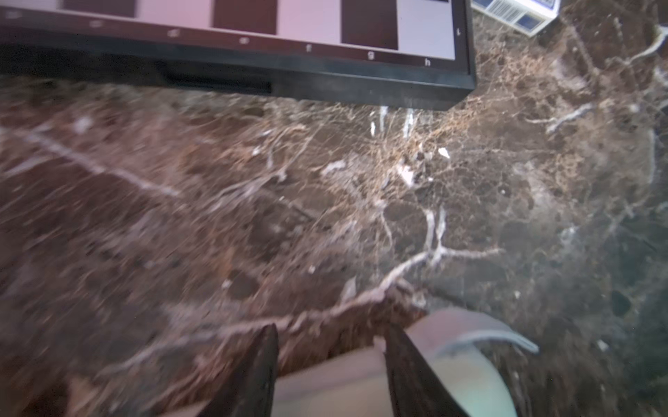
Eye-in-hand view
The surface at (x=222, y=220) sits 5 inches from the camera.
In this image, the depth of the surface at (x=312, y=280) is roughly 5 inches.
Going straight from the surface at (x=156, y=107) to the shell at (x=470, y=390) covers 8 inches.
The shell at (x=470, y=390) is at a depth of 4 inches.
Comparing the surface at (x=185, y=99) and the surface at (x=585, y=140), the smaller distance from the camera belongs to the surface at (x=185, y=99).
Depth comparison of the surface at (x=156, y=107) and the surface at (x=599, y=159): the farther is the surface at (x=599, y=159).
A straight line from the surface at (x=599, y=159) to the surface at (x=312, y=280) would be 9 inches long.
